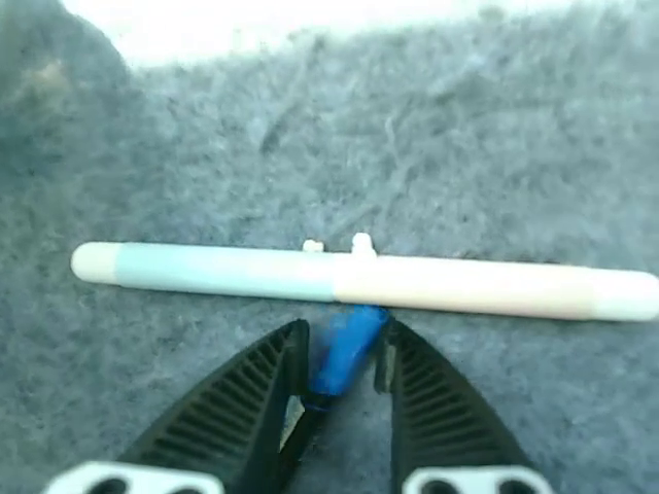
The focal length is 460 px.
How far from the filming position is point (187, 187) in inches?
4.87

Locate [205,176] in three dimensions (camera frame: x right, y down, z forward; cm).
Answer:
(-3.6, -1.9, 12.2)

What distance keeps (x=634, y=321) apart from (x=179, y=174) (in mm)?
116

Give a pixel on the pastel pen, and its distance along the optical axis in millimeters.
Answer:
[360, 279], 111 millimeters

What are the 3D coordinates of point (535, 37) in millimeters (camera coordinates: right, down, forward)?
(41, -44, 99)

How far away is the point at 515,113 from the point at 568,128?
1.2cm

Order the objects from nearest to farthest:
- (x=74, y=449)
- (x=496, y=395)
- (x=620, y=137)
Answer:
(x=620, y=137), (x=496, y=395), (x=74, y=449)

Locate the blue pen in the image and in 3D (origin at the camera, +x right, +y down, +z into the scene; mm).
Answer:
[350,349], at (3, 27, 124)

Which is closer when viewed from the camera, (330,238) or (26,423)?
(330,238)

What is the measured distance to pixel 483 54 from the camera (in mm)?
101

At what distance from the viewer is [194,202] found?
0.409ft

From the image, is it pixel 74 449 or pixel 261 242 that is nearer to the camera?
pixel 261 242

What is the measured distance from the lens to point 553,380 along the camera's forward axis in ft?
0.390

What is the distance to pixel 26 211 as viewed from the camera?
13.5cm

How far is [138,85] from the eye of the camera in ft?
0.389

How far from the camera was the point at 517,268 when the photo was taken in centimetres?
10.6

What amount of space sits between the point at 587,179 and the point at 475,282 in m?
0.034

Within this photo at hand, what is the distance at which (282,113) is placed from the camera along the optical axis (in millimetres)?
113

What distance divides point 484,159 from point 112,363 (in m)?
0.125
